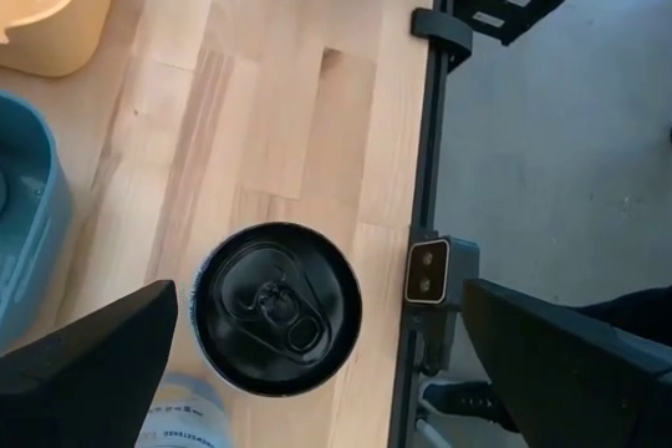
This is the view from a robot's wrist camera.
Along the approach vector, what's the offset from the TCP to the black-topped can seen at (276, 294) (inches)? Around 0.7 inches forward.
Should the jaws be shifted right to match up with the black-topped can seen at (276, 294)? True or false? False.
